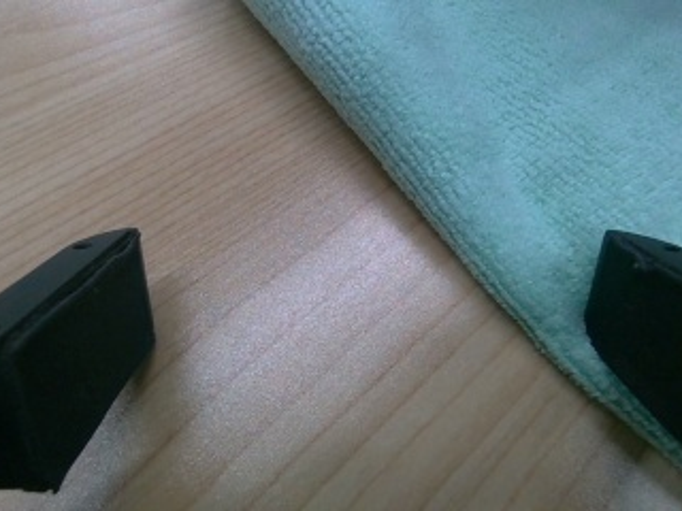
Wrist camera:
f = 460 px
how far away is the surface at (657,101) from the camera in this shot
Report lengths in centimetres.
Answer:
Estimated at 11.2 centimetres.
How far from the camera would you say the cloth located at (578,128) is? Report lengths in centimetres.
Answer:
Somewhere near 10.6 centimetres.
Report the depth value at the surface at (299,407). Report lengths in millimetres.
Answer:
I'd estimate 92 millimetres.
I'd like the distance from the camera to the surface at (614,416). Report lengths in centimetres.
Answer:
I'd say 9.2 centimetres.
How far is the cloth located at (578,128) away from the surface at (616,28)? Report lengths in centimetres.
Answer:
Straight line: 3.8 centimetres.
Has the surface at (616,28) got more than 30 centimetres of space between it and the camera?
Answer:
no
